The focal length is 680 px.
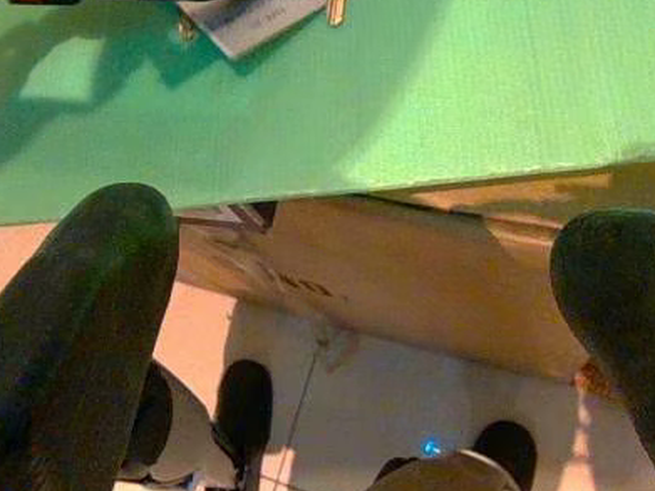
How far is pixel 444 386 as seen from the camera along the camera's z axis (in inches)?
28.85

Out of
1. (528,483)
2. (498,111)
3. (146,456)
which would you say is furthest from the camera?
(528,483)

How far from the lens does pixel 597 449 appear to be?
0.679 metres

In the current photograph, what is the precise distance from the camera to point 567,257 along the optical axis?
0.100m

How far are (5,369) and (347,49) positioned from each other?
22.3 cm

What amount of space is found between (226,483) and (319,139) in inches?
22.57

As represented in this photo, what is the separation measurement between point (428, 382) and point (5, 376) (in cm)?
70.3

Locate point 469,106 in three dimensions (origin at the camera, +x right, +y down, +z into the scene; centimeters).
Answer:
(5.2, -5.0, 24.1)

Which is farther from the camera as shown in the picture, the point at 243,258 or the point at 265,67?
the point at 243,258

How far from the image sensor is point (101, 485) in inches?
2.96

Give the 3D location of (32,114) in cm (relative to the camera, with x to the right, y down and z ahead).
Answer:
(-13.1, -5.8, 29.3)

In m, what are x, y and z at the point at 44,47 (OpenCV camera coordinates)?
(-0.131, -0.091, 0.304)

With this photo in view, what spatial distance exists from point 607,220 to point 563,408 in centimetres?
65.8

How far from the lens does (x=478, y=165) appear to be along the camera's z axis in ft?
0.765

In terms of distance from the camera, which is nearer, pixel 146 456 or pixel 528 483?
pixel 146 456

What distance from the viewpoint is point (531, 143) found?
230 mm

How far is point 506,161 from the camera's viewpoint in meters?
0.230

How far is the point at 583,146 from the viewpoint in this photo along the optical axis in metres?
0.224

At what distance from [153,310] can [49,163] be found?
0.217m

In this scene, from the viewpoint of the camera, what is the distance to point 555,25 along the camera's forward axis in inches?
9.50

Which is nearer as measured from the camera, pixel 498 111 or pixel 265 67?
pixel 498 111

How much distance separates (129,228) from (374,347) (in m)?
0.695

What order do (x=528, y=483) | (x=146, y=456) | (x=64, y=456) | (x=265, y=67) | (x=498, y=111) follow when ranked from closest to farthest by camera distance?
1. (x=64, y=456)
2. (x=498, y=111)
3. (x=265, y=67)
4. (x=146, y=456)
5. (x=528, y=483)
